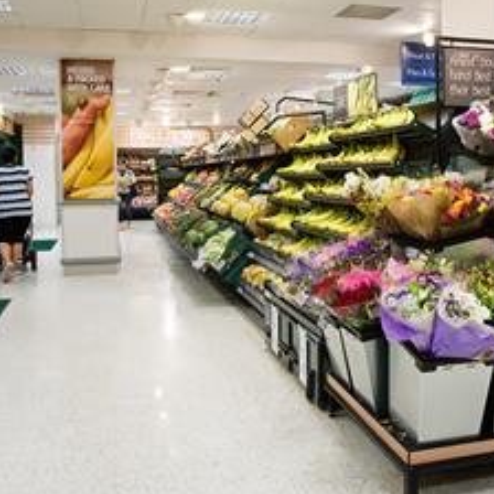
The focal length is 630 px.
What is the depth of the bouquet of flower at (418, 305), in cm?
258.4
